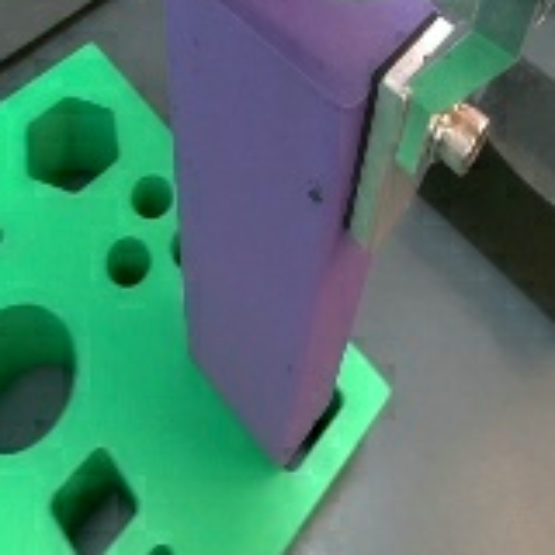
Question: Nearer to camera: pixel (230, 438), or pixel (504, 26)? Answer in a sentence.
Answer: Of pixel (504, 26) and pixel (230, 438), the one nearer the lens is pixel (504, 26).

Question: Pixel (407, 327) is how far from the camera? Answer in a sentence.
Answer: Seen from the camera, pixel (407, 327) lies at a depth of 0.32 m.

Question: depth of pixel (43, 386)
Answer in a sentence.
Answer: Relative to the camera, pixel (43, 386) sits at a depth of 0.27 m.

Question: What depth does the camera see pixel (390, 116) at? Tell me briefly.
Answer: The depth at pixel (390, 116) is 0.11 m.

